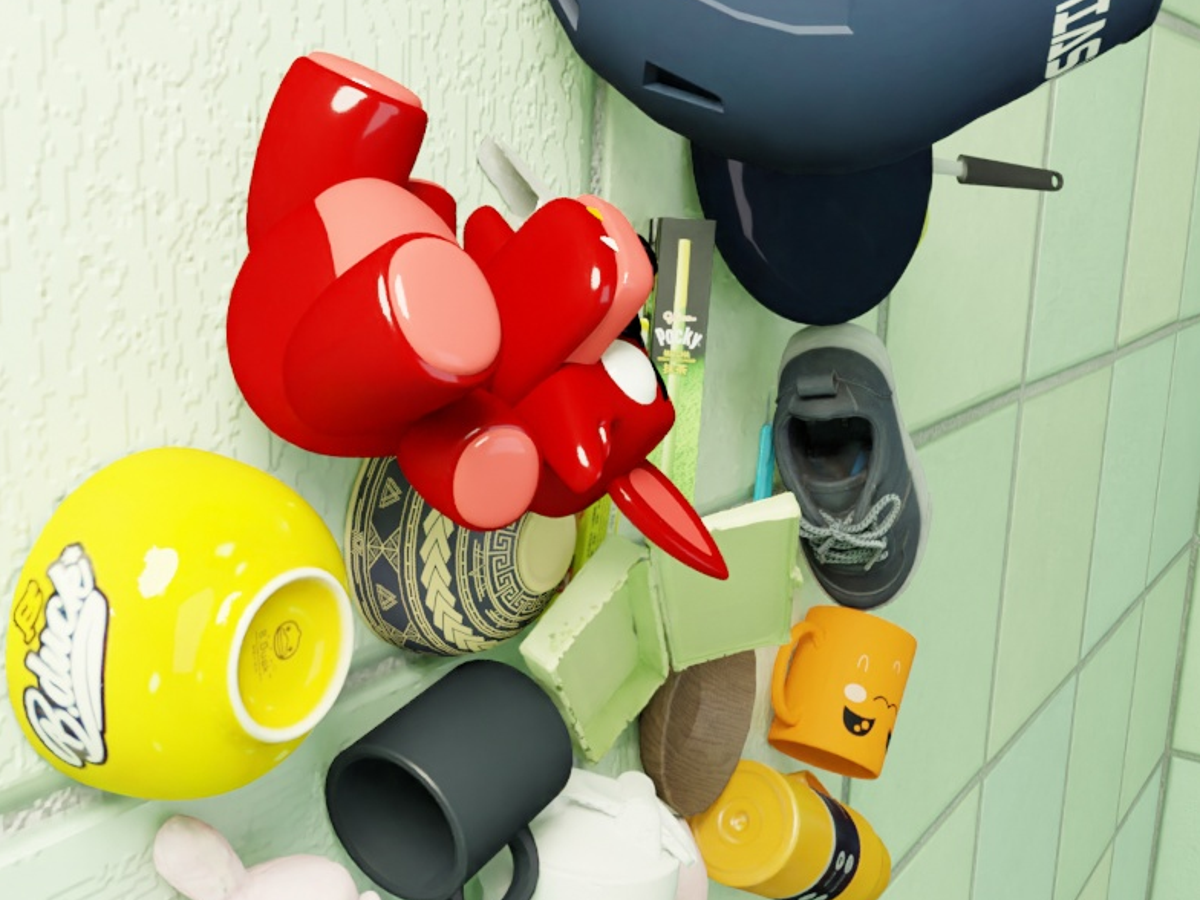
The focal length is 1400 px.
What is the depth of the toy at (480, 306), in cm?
50.3
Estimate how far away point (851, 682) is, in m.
0.902
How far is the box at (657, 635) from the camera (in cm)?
65.6
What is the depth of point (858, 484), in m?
0.827
